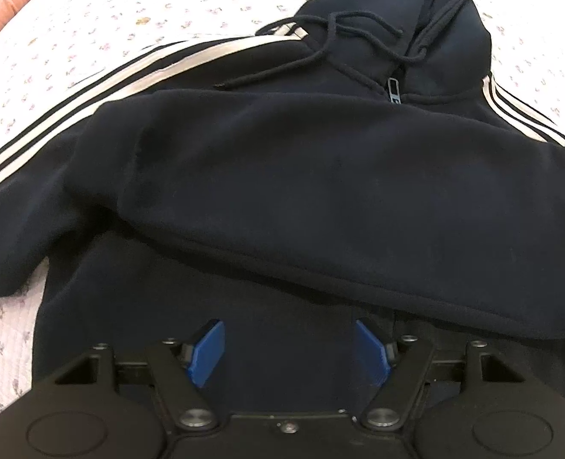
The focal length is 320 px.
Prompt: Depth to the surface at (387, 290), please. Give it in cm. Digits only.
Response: 17.8

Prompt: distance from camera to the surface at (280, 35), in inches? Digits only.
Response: 10.8

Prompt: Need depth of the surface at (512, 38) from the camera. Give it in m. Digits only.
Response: 0.325

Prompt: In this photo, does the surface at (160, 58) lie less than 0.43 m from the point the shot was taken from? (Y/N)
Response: Y

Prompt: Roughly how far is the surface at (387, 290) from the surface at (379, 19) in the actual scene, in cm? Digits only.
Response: 27.5

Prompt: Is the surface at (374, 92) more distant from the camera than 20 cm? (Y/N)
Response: Y

